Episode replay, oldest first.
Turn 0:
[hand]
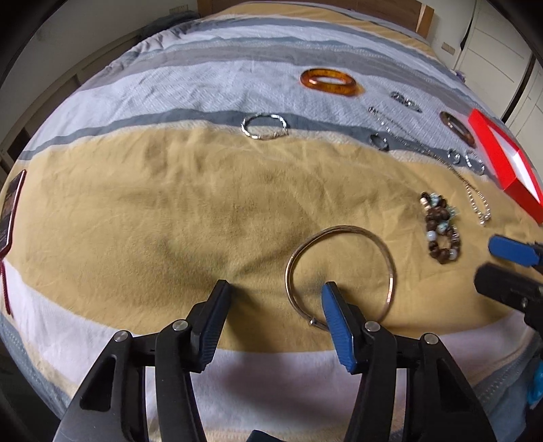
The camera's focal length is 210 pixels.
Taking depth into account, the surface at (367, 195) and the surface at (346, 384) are 5 in apart.
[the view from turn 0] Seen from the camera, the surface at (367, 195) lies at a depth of 5 in.
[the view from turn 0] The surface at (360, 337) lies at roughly 3 in from the camera.
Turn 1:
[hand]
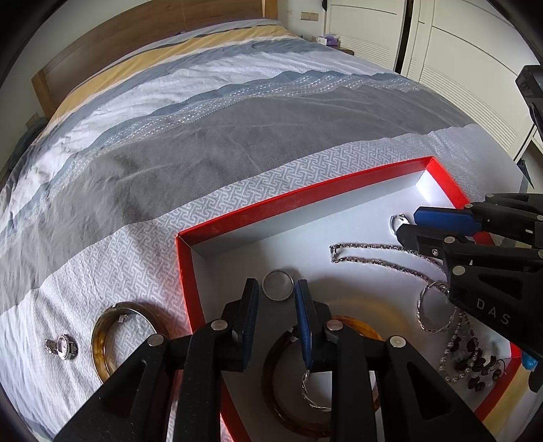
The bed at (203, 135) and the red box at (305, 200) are 6 in apart.
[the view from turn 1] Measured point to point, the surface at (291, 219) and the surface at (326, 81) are 13 in apart.
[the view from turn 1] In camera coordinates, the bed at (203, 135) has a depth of 8 in.
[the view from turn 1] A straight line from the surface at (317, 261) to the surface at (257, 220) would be 2 in long.
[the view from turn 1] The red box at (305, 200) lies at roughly 5 in from the camera.
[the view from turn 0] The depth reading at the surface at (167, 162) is 5 in.
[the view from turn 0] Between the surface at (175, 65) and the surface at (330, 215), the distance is 15 in.
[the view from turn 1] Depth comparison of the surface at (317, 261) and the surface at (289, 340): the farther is the surface at (317, 261).
